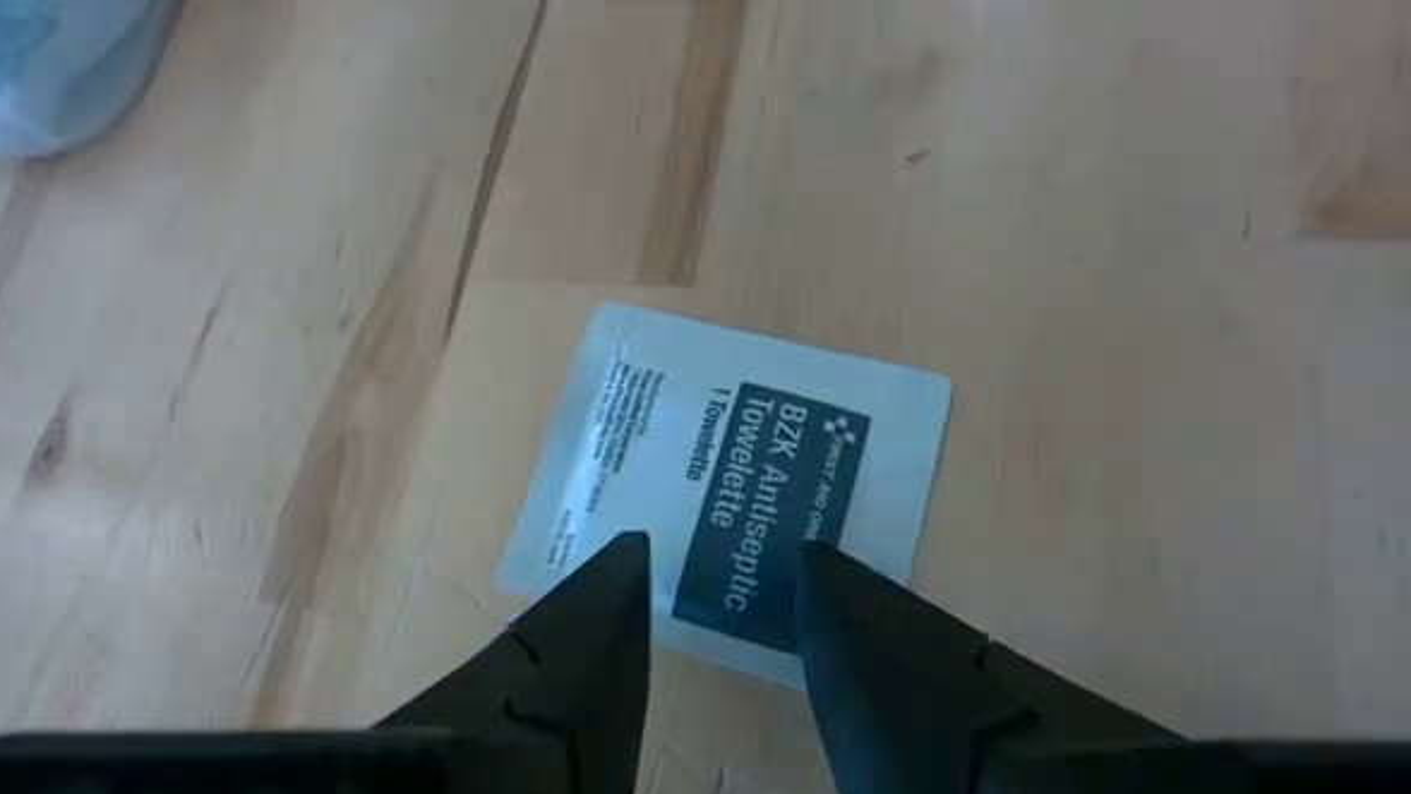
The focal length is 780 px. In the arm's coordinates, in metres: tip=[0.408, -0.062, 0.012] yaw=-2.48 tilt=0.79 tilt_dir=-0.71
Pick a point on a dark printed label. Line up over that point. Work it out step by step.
Dark printed label: at (730, 490)
Going straight down, the gripper lands at: (724, 581)
Error right in the picture ≈ 0.002 m
Error up in the picture ≈ 0.014 m
Picture right, in the arm's axes = (cos(yaw), sin(yaw)) = (cos(-2.48), sin(-2.48)) = (-0.789, -0.614)
Picture up, in the arm's axes = (-sin(yaw), cos(yaw)) = (0.614, -0.789)
Move = error right · picture right + error up · picture up = 0.002 · (-0.789, -0.614) + 0.014 · (0.614, -0.789) = (0.007, -0.012) m
Target = tip + move = (0.408, -0.062) + (0.007, -0.012) = (0.415, -0.074) m
Length of the move = √(0.007² + (-0.012)²) = 0.014 m
Lined up to begin with (within 0.02 m)? 0.014 < 0.02, so yes
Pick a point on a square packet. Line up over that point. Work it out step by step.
Square packet: at (701, 629)
Going straight down, the gripper lands at: (724, 581)
Error right in the picture ≈ -0.003 m
Error up in the picture ≈ -0.008 m
Picture right, in the arm's axes = (cos(yaw), sin(yaw)) = (cos(-2.48), sin(-2.48)) = (-0.789, -0.614)
Picture up, in the arm's axes = (-sin(yaw), cos(yaw)) = (0.614, -0.789)
Move = error right · picture right + error up · picture up = -0.003 · (-0.789, -0.614) + (-0.008) · (0.614, -0.789) = (-0.003, 0.008) m
Target = tip + move = (0.408, -0.062) + (-0.003, 0.008) = (0.405, -0.054) m
Length of the move = √((-0.003)² + 0.008²) = 0.009 m
Lined up to begin with (within 0.02 m)? 0.009 < 0.02, so yes
